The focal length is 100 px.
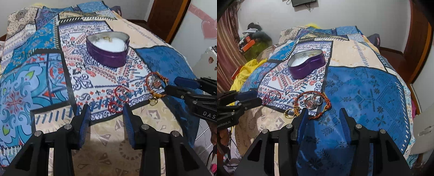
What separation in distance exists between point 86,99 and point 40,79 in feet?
0.25

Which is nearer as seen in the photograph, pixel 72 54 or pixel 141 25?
pixel 72 54

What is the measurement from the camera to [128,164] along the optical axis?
3.70 inches

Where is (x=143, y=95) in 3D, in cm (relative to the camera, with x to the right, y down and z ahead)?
(5.6, 1.3, 16.0)

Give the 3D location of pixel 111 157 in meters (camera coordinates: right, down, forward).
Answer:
(0.003, 0.079, 0.099)

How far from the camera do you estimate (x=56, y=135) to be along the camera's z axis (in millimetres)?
66

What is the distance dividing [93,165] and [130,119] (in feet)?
0.23

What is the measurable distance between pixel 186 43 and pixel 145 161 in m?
1.28

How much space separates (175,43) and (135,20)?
123.8cm

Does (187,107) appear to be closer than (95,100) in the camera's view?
No

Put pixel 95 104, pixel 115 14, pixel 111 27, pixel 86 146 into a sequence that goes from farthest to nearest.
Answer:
pixel 115 14 > pixel 111 27 > pixel 95 104 > pixel 86 146

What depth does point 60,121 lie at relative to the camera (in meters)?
0.12

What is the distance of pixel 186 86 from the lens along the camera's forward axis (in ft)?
0.57

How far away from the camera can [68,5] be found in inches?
39.79

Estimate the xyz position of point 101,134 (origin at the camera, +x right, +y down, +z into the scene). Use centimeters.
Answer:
(-0.8, 5.5, 11.5)

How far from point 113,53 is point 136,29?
0.802 feet

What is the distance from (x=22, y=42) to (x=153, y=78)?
529 millimetres

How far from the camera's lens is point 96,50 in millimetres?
188

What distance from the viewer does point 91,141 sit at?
0.358ft

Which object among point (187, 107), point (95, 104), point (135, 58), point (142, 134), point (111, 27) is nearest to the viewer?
point (142, 134)

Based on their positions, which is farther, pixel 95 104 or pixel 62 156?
pixel 95 104

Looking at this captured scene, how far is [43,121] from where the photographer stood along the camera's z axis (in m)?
0.11

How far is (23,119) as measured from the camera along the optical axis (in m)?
0.11
